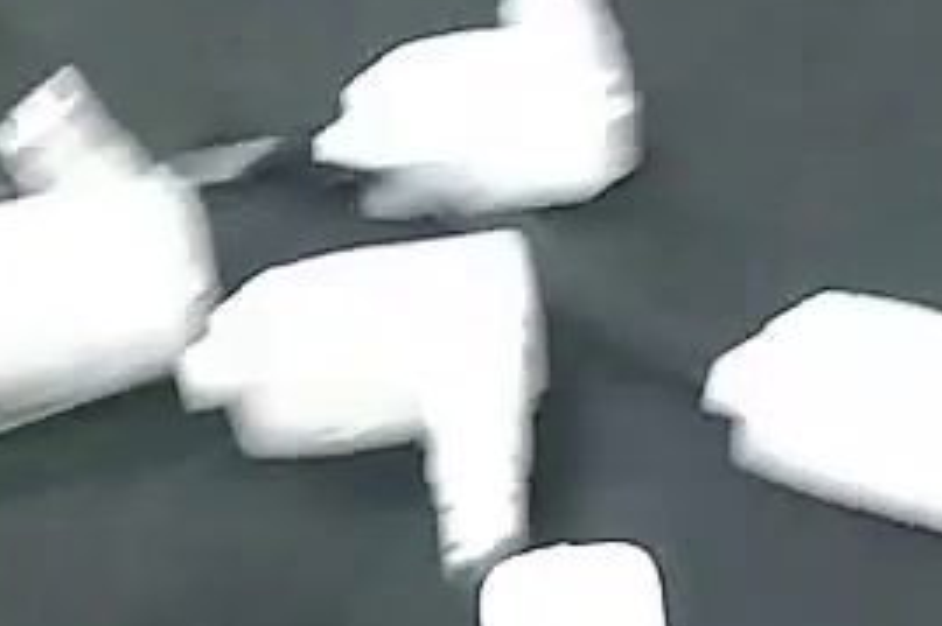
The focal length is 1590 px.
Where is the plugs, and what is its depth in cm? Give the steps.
Position in the image: (386, 344)
Endpoints: (236, 434), (538, 395)
Apparent size = √((538 - 236)² + (434 - 395)²) = 305 px
Actual size ≈ 5.3 cm
Distance from the camera = focal length × actual size / apparent size = 1590 × 5.3 / 305 = 27.6 cm
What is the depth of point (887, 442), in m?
0.275
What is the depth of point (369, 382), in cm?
27.2
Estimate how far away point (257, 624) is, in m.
0.259
